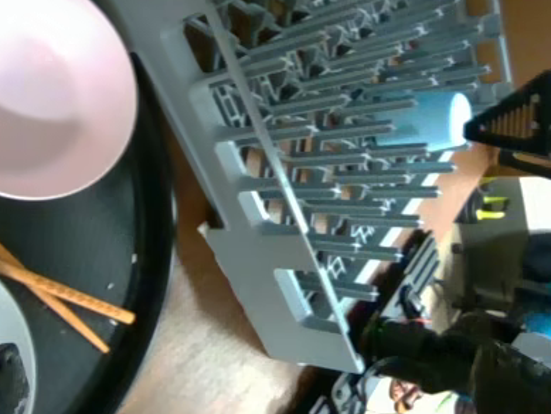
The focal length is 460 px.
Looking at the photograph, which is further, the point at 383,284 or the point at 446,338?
the point at 383,284

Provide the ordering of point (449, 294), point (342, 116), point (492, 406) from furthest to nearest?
point (449, 294), point (342, 116), point (492, 406)

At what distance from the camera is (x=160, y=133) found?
330 millimetres

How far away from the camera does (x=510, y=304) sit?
243.4 centimetres

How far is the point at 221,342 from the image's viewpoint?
1.319 feet

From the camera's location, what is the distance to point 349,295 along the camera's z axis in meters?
0.426

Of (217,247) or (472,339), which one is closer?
(217,247)

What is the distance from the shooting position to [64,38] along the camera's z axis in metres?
0.266

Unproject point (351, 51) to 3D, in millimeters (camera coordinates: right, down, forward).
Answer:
(83, -170, 507)

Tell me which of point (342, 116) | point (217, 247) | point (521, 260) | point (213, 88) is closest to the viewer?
point (213, 88)

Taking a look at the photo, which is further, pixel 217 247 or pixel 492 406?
pixel 217 247

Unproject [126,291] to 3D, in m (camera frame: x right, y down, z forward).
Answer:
(-0.108, 0.061, 0.328)

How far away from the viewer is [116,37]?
263mm

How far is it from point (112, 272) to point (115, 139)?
10.1 cm

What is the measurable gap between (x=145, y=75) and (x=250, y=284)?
0.186 meters

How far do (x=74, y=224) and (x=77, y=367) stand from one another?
0.096 metres

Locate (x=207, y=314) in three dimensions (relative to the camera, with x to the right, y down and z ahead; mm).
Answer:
(-58, 91, 390)

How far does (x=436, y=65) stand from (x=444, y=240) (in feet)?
0.978

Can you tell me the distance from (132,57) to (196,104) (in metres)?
0.059

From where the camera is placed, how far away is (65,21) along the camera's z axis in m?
0.259

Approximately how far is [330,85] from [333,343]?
0.235 m

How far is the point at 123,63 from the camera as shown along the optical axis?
26.9 centimetres

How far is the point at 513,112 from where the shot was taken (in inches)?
14.80
